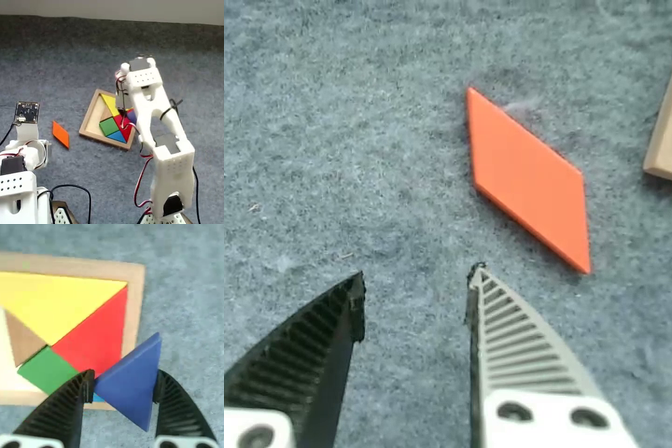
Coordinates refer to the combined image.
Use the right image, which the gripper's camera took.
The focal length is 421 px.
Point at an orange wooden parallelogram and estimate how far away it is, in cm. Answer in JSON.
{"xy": [527, 178], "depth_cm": 14.3}
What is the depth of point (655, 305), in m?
0.144
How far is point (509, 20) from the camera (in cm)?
15.5
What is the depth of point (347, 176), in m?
0.158
